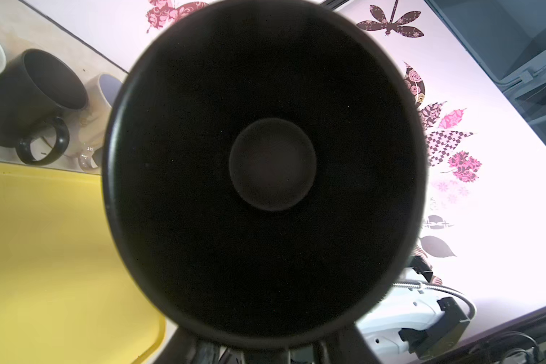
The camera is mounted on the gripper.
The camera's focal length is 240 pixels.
Would the black mug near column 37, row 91 be right of centre in a horizontally flipped copy of this image? Answer: yes
Suppose the planner flips the frame vertically. Which side, left or right, holds the yellow tray near column 30, row 302? Answer: left
If the gripper's lateral error is its position minus the black mug's, with leftward positive in the camera view, is that error positive or negative? Answer: negative
